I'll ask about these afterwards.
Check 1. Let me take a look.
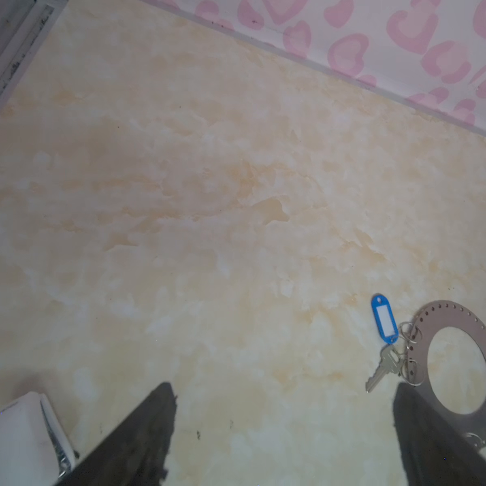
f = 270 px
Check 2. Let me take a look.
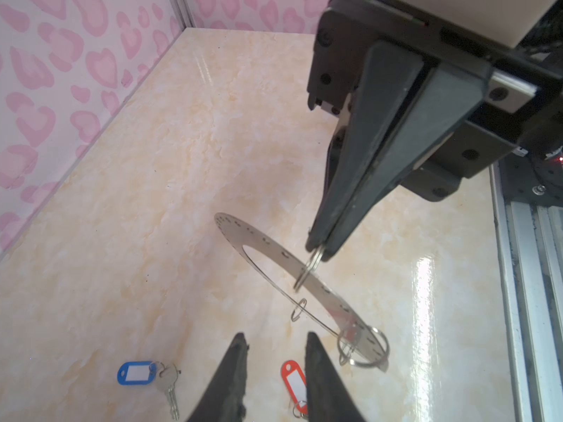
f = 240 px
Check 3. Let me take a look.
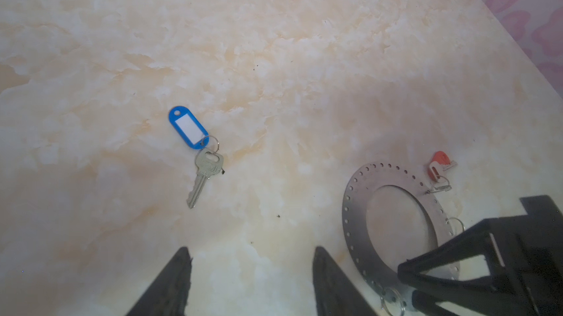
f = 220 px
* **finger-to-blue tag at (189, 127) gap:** 146mm
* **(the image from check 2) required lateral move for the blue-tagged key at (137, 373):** Left
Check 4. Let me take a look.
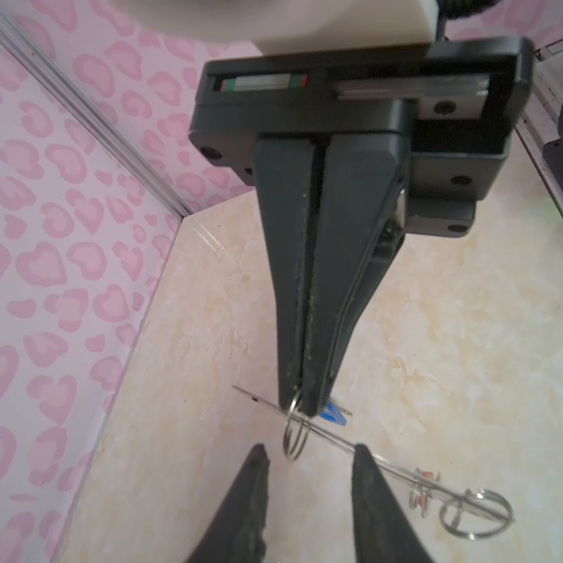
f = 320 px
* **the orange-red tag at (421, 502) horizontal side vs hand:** Right
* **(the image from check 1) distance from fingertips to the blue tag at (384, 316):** 230mm
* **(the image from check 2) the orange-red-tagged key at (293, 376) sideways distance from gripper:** Right by 24mm
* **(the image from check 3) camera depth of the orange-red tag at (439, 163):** 289mm
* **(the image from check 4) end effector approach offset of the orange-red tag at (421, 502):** 113mm
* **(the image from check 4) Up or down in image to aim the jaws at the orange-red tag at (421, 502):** Down
